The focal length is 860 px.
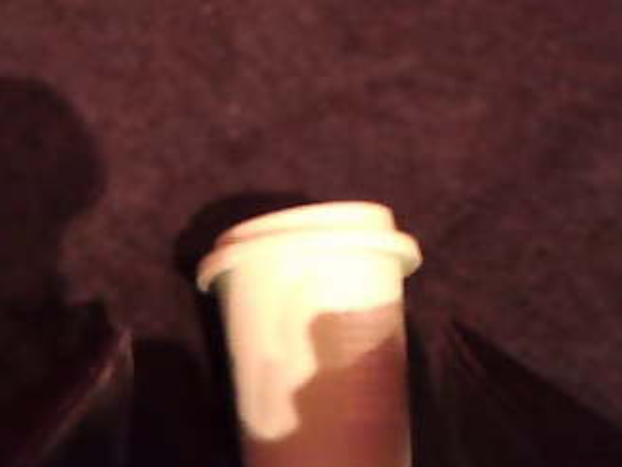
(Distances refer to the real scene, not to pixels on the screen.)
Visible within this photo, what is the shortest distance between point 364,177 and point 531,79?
0.156 feet

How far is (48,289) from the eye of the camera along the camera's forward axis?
0.15 meters

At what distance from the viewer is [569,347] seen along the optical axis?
167mm

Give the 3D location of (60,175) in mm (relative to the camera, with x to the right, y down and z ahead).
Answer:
(-47, -11, 160)

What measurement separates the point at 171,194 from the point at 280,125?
0.03m

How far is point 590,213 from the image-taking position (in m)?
0.18

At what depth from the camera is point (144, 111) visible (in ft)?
0.55

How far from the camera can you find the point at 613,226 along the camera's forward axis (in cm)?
18.0

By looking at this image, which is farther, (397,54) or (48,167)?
(397,54)

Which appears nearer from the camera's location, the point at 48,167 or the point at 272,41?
the point at 48,167

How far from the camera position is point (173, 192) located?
0.535 ft

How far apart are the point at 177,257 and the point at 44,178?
0.096 feet

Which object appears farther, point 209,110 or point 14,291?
point 209,110

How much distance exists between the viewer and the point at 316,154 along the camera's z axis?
0.17 metres

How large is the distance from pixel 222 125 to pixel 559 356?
7.7 centimetres

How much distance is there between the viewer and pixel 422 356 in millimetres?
160

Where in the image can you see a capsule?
[314,355]

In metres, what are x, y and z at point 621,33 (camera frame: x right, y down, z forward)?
(0.071, -0.046, 0.202)
